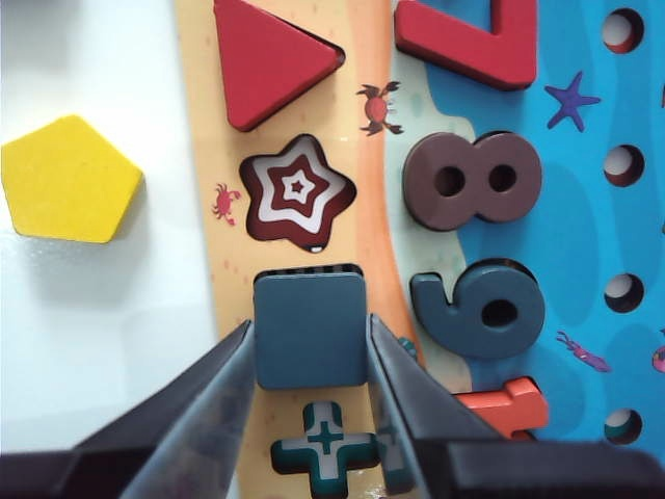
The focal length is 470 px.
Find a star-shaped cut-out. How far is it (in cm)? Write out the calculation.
Pixel: (283, 212)
Opposite edges: (246, 220), (345, 178)
Size in the image = sqrt((345 - 246)^2 + (220 - 178)^2) = 108 px
Real size: about 3.3 cm
Distance = focal length * real size / size in the image = 470 * 3.3 / 108 = 14.4 cm
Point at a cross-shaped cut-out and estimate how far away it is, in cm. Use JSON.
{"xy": [326, 452], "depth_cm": 15.3}
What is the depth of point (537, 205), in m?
0.141
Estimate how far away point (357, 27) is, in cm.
13.4
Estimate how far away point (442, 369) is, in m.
0.149
